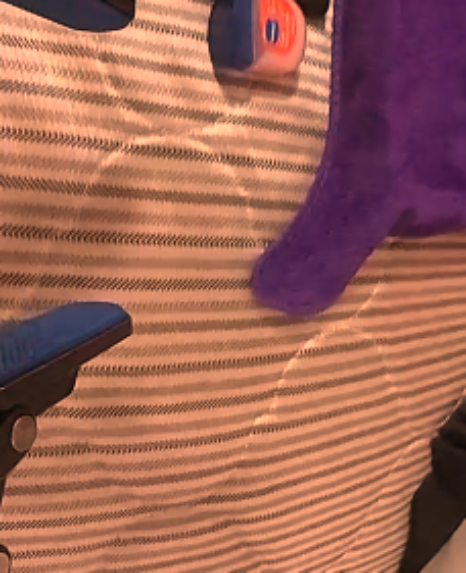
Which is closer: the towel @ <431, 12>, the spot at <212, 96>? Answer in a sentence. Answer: Between the towel @ <431, 12> and the spot at <212, 96>, the one closer to the camera is the spot at <212, 96>.
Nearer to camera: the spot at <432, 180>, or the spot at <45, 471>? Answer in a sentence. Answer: When the spot at <432, 180> and the spot at <45, 471> are compared by distance to the camera, the closer is the spot at <45, 471>.
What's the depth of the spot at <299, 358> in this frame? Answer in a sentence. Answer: Along the camera's viewing axis, the spot at <299, 358> is 213 millimetres out.
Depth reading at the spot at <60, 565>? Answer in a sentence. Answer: The z-distance from the camera to the spot at <60, 565> is 173 millimetres.
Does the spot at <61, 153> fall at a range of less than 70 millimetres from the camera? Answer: no
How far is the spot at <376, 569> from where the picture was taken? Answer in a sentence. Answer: Relative to the camera, the spot at <376, 569> sits at a depth of 265 millimetres.
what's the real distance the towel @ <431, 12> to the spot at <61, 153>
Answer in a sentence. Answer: The Euclidean distance from the towel @ <431, 12> to the spot at <61, 153> measures 206 millimetres.
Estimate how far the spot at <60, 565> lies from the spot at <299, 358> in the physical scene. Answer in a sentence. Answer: A string stretched from the spot at <299, 358> to the spot at <60, 565> would measure 136 millimetres.
